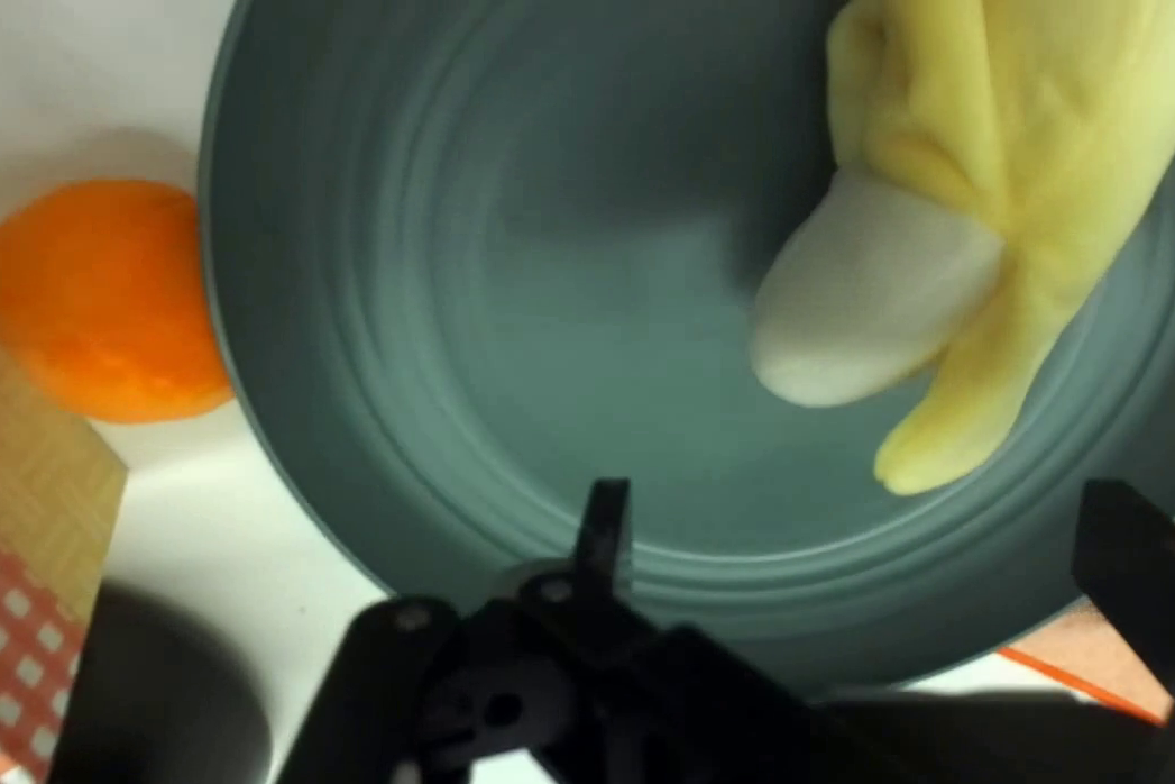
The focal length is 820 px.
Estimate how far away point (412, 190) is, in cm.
19.4
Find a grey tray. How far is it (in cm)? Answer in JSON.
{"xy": [596, 371], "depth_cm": 22.6}
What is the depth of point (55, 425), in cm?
20.9
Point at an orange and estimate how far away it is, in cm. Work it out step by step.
Location: (100, 298)
Edges: (75, 183), (121, 422)
Size in the image = sqrt((121 - 75)^2 + (422 - 183)^2) = 243 px
Physical size ≈ 5.1 cm
Distance from the camera = focal length * physical size / size in the image = 820 * 5.1 / 243 = 17.2 cm
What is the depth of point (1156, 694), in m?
0.308
